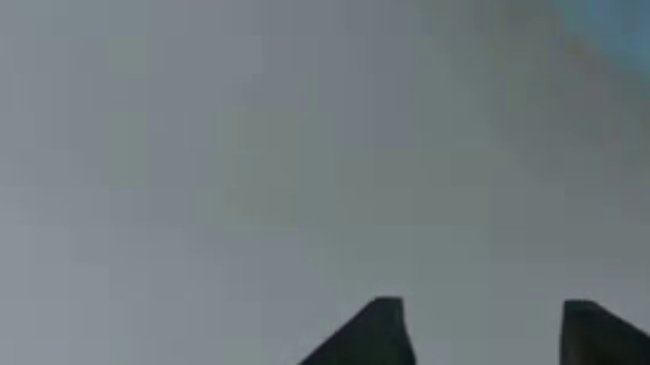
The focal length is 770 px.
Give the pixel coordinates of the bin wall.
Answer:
(200, 103)

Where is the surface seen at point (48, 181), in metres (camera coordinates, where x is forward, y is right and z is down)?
(0.162, -0.055, 0.000)

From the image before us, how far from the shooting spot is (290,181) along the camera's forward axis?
0.455 feet

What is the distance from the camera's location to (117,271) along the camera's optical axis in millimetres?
171

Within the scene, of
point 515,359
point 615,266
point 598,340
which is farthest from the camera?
point 515,359

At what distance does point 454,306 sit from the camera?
14.3 centimetres

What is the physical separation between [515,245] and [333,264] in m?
0.036

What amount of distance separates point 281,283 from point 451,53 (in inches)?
2.50

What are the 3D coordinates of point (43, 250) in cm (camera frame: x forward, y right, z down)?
(17.6, -6.1, 1.5)

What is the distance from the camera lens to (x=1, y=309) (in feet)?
0.646

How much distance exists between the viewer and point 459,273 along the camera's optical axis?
0.451 feet

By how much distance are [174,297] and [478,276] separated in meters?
0.068

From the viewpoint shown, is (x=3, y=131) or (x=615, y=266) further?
(x=3, y=131)

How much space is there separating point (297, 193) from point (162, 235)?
1.37 inches

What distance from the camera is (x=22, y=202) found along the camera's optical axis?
0.556ft

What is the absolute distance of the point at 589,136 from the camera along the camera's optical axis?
4.46 inches

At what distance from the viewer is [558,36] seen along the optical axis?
0.343ft

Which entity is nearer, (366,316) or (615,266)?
(366,316)
